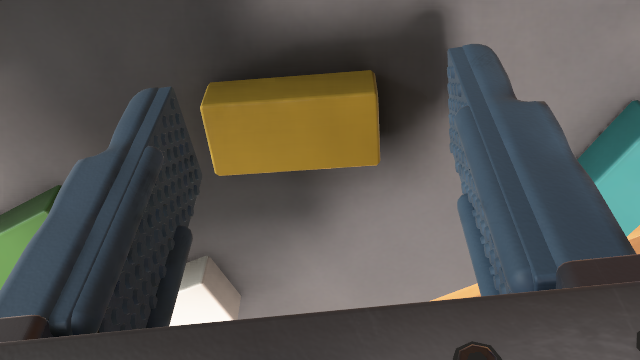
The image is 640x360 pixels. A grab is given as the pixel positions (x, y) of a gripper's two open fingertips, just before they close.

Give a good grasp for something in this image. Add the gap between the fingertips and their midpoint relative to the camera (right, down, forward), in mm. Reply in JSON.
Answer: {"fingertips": [[286, 42], [301, 178]], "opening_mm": 48, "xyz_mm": [-8, -20, 189]}

